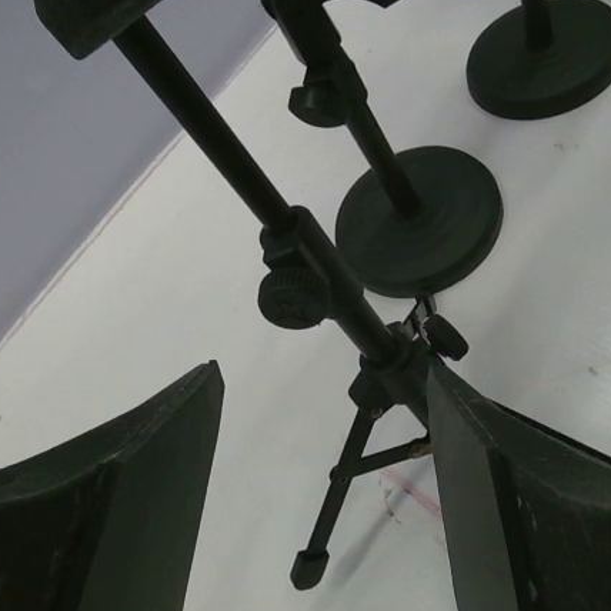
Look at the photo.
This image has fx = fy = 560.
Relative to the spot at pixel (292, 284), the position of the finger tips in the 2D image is lower.
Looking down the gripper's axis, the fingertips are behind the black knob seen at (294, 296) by 30 mm.
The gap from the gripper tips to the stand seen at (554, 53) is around 346 mm.
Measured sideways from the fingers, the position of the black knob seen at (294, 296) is 10 mm to the left.
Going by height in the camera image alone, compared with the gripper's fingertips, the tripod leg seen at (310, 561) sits lower.
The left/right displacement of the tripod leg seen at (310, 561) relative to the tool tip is 12 mm to the left.
